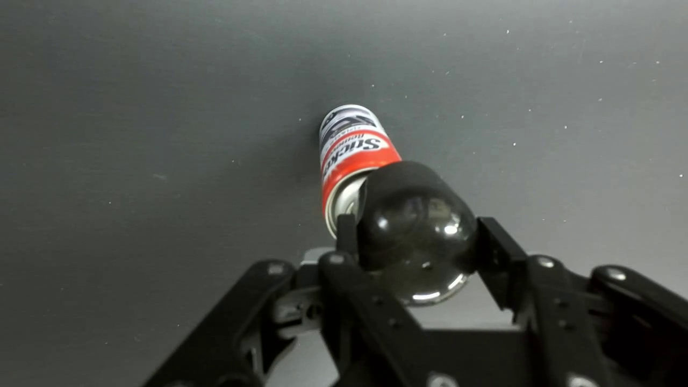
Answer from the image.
(1) Work out how far pixel column 524, row 98 is from the cap @ column 414, row 220. No need to be exact.
Solution: 24cm
(2) Estimate depth: the cap @ column 414, row 220. No need to be exact.
Solution: 15cm
(3) Please report the distance between the lens and pixel column 248, row 195. No need to be exact.
Solution: 35cm
(4) Pixel column 392, row 106 and pixel column 501, row 73: distance? No need to be exact.
Solution: 9cm
(5) Quick one: depth of pixel column 524, row 98? No need to be exact.
Solution: 33cm
(6) What's the camera depth reading for pixel column 501, row 73? No need to be exact.
Solution: 32cm
(7) Depth to pixel column 173, row 216, please. No need to be exact.
Solution: 36cm
(8) How far into the scene is pixel column 421, row 260, counting from the camera? No need to be exact.
Solution: 15cm
